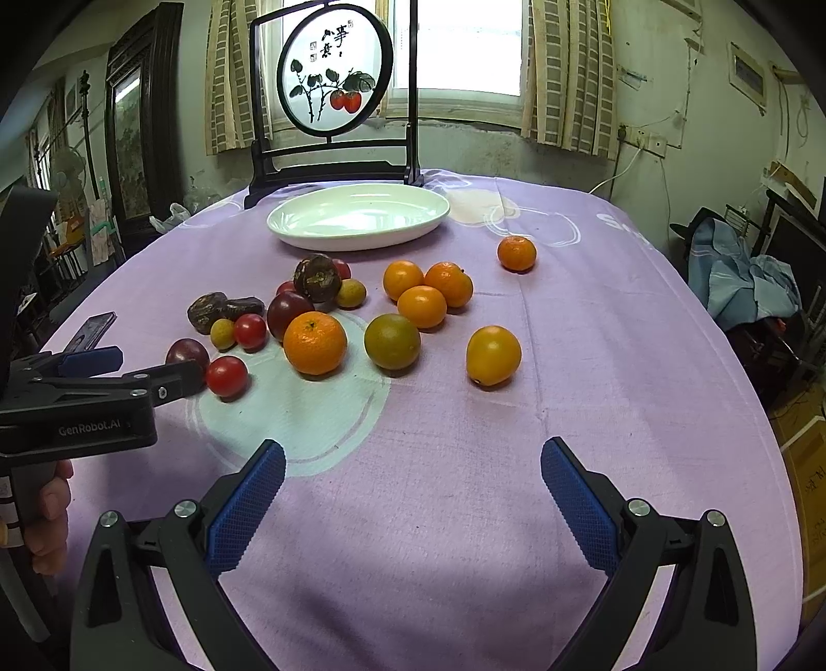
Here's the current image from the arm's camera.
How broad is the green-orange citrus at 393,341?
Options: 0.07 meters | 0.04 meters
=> 0.04 meters
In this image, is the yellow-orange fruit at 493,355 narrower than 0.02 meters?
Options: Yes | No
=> No
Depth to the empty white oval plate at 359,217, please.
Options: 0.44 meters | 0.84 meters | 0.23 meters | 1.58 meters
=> 0.44 meters
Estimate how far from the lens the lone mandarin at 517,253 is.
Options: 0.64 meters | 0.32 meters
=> 0.32 meters
